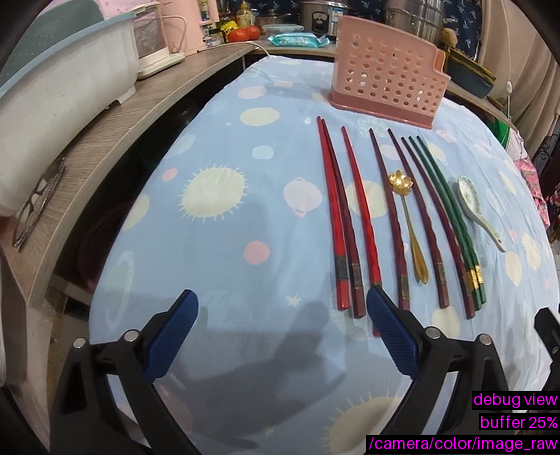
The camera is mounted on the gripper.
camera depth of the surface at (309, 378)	112 millimeters
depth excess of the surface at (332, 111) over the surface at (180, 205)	85 millimeters
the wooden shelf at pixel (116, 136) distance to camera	193 millimeters
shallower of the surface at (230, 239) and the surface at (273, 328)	The surface at (273, 328)
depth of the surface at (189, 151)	229 millimeters
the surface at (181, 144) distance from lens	239 millimeters
